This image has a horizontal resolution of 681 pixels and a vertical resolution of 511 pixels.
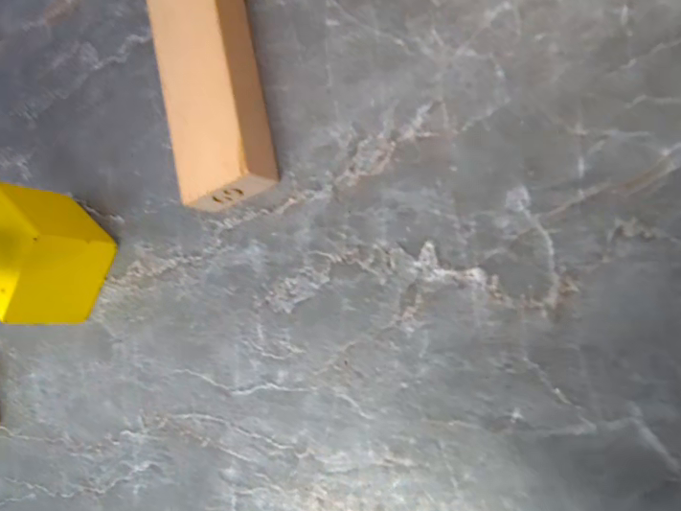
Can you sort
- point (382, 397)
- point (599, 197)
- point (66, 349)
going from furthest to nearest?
point (66, 349) > point (382, 397) > point (599, 197)

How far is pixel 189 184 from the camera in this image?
18.2cm

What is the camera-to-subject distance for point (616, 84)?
5.50 inches

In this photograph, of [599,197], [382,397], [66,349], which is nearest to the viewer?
[599,197]

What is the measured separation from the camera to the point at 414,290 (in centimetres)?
15.9

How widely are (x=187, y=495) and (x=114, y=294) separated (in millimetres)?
66

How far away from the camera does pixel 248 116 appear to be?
0.178 meters

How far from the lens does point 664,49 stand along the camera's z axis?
13.6 cm

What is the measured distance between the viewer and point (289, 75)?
0.606ft

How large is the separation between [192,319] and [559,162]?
0.113 metres

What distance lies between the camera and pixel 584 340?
0.138 metres

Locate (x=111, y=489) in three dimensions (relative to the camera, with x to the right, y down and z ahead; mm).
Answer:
(-75, 72, 209)

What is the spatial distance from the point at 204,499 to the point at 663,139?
0.493 ft

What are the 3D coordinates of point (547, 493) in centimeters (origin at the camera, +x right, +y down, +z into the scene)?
(4.7, 5.0, 13.8)

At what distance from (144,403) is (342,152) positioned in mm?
98

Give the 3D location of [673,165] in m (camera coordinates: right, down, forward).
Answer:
(0.069, -0.017, 0.132)

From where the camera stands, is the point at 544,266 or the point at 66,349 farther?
the point at 66,349

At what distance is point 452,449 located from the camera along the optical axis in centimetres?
15.1

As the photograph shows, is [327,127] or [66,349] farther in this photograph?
[66,349]

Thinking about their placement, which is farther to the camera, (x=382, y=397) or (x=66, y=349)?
(x=66, y=349)

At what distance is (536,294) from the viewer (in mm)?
144

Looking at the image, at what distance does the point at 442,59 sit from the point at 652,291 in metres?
0.071

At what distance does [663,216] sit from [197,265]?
0.127 meters
